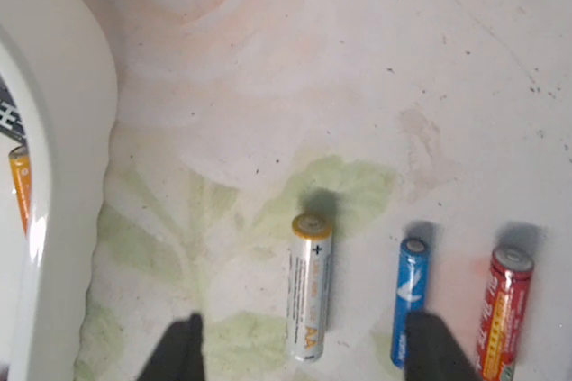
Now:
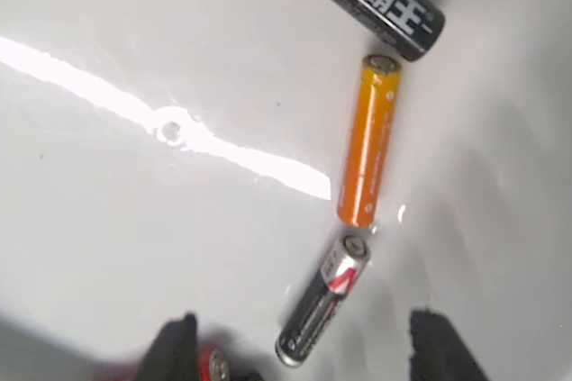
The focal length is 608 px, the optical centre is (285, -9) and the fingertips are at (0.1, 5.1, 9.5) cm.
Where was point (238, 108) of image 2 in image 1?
out of view
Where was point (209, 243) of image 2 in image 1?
out of view
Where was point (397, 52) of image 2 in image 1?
[19, 142]
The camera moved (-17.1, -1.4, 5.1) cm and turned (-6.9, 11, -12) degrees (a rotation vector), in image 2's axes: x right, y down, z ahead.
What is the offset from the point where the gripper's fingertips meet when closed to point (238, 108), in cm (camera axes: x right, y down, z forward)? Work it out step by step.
Match in image 1: out of view, so can't triangulate
Depth ≈ 16.8 cm
Right of the camera ≈ -1.3 cm
Down from the camera ≈ 3.0 cm
Offset = (right, down, depth) - fingertips = (-1.3, 3.0, 16.8) - (0.1, 5.1, 9.5) = (-1.4, -2.1, 7.3) cm
Would the fingertips close on that exact spot? no
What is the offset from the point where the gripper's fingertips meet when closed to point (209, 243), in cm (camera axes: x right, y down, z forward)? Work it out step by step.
Match in image 1: out of view, so can't triangulate
Depth ≈ 18.1 cm
Right of the camera ≈ -2.3 cm
Down from the camera ≈ 7.0 cm
Offset = (right, down, depth) - fingertips = (-2.3, 7.0, 18.1) - (0.1, 5.1, 9.5) = (-2.4, 1.9, 8.6) cm
Would the fingertips close on that exact spot? no
